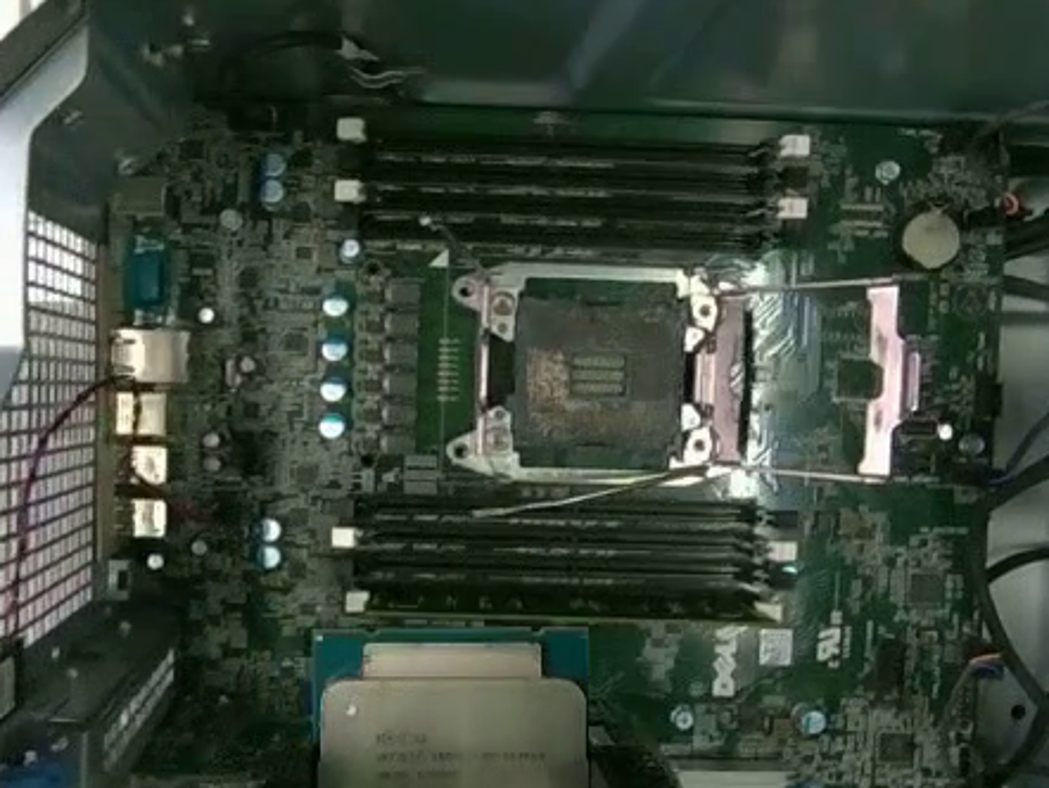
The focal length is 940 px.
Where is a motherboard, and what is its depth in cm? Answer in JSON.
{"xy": [639, 380], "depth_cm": 32.8}
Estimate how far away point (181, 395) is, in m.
0.323
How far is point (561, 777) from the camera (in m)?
0.146
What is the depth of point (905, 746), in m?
0.337
